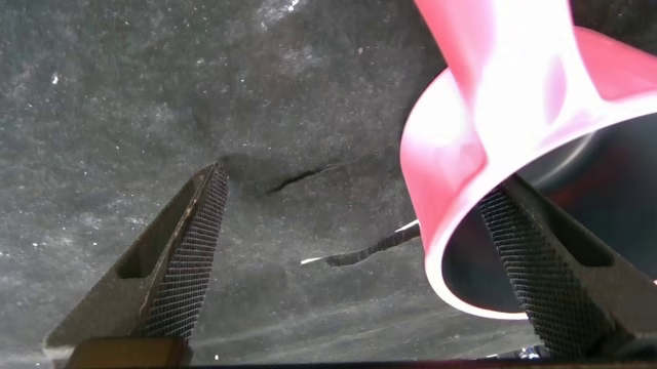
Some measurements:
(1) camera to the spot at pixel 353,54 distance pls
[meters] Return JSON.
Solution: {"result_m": 0.10}
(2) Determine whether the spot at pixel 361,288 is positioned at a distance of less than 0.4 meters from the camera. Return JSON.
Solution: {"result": true}
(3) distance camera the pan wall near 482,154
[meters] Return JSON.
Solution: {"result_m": 0.07}
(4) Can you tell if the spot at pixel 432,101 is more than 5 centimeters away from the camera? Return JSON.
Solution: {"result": true}
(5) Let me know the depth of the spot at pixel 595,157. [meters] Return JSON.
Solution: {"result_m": 0.13}
